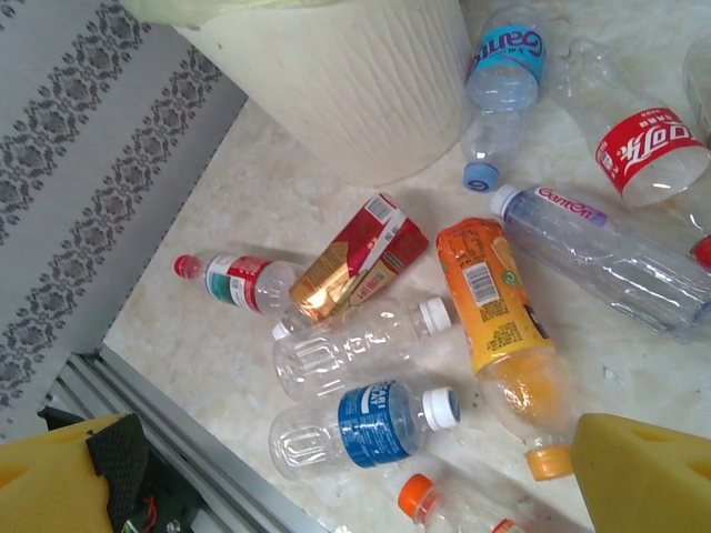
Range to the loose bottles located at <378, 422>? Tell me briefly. Somewhere near 0.333m.
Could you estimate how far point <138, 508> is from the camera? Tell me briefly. 0.470m or so.
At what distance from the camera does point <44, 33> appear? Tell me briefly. Around 0.597m.
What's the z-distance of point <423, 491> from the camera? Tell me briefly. Looks like 0.316m.
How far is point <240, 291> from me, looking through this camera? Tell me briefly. Approximately 0.482m.
